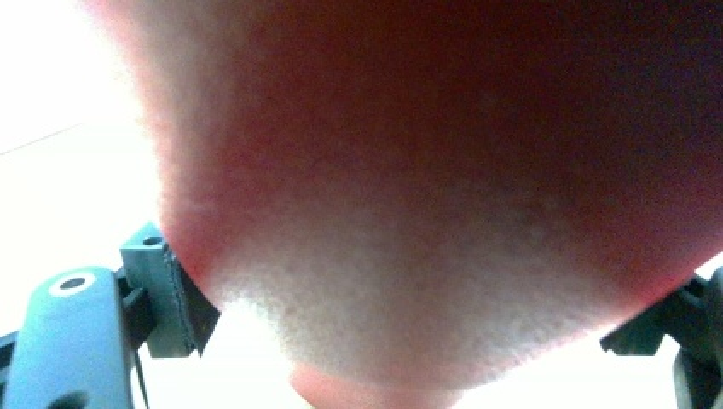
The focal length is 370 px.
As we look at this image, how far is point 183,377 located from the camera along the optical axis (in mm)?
119

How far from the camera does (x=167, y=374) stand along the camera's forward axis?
0.119 meters

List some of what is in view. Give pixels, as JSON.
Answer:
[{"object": "cup", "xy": [444, 196]}]

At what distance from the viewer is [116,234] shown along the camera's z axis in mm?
156

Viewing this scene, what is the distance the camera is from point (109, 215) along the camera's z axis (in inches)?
6.37

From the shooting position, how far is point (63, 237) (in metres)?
0.154

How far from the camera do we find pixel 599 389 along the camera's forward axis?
0.408 ft

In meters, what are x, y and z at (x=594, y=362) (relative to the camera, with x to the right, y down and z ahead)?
(0.082, 0.056, 0.130)

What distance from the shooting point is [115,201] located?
0.167 metres

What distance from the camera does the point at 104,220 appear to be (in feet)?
0.525

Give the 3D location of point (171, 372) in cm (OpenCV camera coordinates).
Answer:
(-6.2, 5.4, 11.9)
